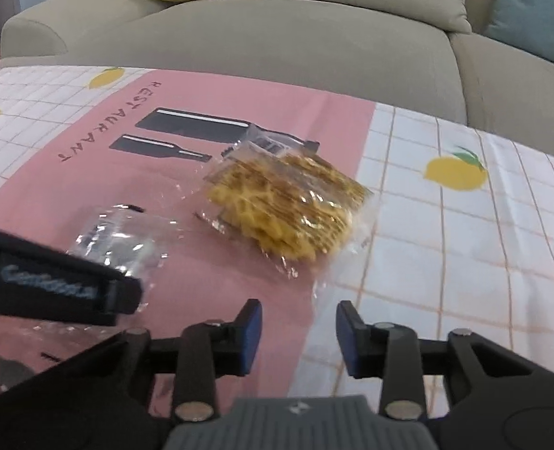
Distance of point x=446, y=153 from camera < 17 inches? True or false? true
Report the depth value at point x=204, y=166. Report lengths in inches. The camera is 11 inches from point x=204, y=166.
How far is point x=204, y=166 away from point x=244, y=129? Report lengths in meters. Straight line: 0.06 meters.
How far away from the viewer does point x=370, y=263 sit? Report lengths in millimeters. About 210 millimeters.
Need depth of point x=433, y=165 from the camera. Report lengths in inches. I'd say 11 inches.
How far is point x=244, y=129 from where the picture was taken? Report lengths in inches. Roughly 12 inches from the viewpoint.
